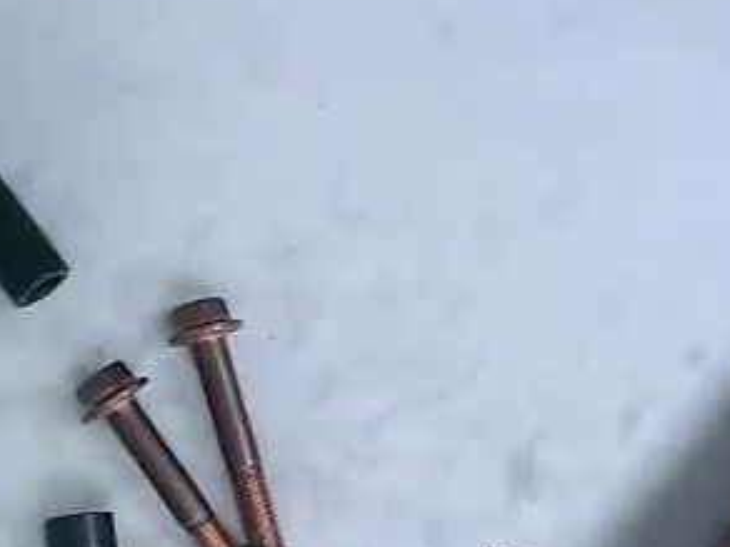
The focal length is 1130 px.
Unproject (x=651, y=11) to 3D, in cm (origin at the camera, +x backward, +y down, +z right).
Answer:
(-33.5, -7.3, 8.0)

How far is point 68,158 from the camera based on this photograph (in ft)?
0.980

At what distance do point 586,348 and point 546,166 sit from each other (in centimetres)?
5.1

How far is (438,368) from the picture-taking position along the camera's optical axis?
11.84 inches

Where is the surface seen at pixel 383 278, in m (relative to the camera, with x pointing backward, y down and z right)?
(-0.303, 0.001, 0.005)

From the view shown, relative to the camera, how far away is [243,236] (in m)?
0.300

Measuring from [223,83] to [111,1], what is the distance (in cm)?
3.7

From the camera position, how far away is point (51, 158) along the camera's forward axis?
0.298 m

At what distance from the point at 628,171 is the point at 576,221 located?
0.070 feet

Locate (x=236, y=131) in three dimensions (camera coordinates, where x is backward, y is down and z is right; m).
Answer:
(-0.307, -0.038, -0.035)

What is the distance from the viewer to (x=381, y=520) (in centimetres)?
28.9

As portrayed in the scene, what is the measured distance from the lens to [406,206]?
309 millimetres

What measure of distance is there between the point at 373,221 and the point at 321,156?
2.2cm

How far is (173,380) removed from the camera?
283mm

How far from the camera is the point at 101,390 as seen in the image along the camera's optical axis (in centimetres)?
26.7

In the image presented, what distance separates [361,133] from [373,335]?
5.5cm

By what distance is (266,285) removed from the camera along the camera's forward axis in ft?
0.978
